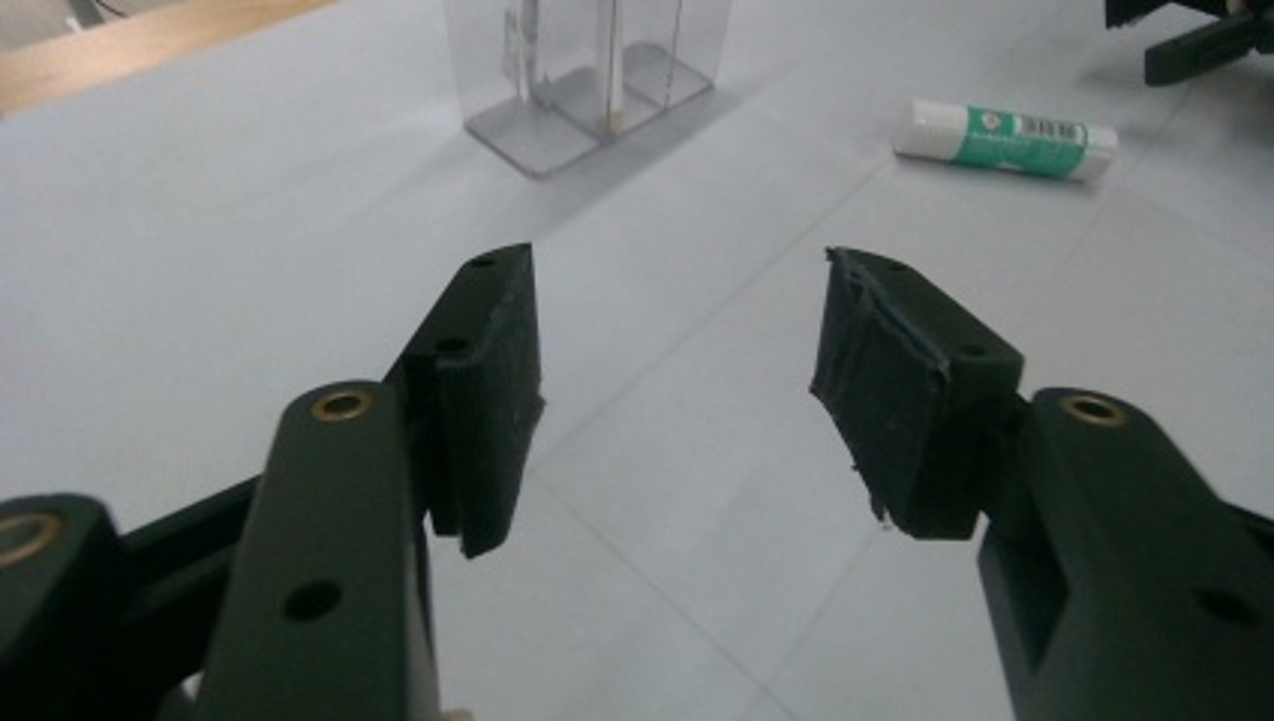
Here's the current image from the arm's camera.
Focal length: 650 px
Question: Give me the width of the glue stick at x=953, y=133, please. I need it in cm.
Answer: About 2.4 cm

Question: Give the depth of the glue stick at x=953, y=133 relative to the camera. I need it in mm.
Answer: About 299 mm

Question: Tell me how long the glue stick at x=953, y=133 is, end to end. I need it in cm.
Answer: About 9.7 cm

